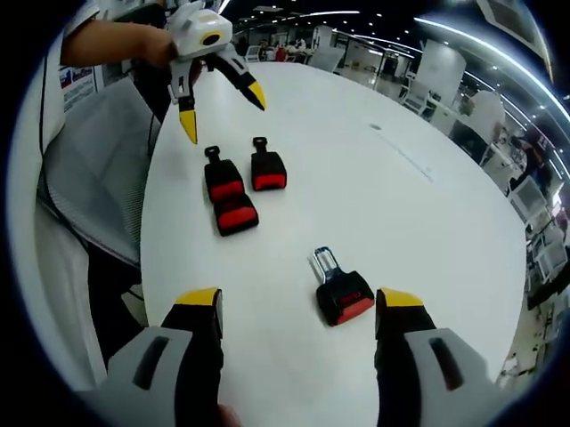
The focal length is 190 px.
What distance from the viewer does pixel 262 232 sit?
0.240 m

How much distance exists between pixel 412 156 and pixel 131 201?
67.4 centimetres

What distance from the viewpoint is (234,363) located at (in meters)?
0.134

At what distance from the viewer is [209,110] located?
475 mm

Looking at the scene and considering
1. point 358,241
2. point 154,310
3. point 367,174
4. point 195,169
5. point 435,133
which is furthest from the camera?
point 435,133

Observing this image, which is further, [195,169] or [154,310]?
[195,169]

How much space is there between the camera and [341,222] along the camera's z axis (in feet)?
0.874

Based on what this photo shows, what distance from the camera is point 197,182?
284 mm

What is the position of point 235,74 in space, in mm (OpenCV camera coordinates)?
(-77, -195, 204)

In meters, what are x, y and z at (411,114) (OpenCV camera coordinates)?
(0.660, -0.541, 0.777)

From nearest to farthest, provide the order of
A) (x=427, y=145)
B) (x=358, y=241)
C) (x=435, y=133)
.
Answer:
(x=358, y=241)
(x=427, y=145)
(x=435, y=133)

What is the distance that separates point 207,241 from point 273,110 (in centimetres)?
42.3

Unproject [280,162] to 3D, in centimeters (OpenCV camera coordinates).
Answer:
(-1.5, -7.8, 28.4)

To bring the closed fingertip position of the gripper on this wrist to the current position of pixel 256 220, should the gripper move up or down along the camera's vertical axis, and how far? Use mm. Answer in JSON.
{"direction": "up", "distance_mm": 53}

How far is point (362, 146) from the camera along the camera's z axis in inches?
16.87

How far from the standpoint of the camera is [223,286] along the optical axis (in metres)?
0.187

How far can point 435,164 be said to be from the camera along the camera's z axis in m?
0.458

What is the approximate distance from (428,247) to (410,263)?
2.58 inches

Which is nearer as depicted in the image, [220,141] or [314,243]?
[314,243]

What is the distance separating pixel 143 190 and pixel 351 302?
1.213ft

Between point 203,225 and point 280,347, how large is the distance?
0.581 feet

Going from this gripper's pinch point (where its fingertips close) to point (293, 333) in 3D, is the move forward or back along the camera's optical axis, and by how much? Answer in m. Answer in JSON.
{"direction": "forward", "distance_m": 0.038}

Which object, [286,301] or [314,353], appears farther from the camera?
[286,301]

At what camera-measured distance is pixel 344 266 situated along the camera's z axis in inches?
8.70

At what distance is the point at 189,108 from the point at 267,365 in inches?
12.78

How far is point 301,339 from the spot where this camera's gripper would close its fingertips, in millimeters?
75

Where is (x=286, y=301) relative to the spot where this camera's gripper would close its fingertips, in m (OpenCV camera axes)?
(-0.009, 0.033, 0.060)
